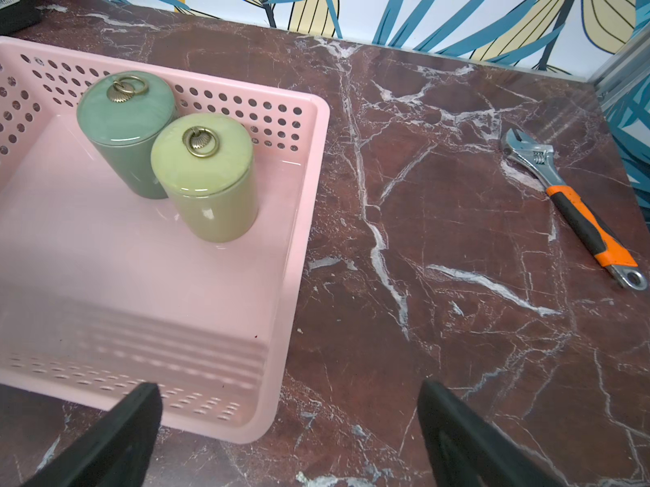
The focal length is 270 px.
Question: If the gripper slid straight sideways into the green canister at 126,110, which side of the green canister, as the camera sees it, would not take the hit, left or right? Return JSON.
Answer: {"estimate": "left"}

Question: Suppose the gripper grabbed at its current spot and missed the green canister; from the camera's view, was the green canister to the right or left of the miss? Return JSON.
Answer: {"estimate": "left"}

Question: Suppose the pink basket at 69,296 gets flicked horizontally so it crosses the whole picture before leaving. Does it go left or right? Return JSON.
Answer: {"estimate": "right"}

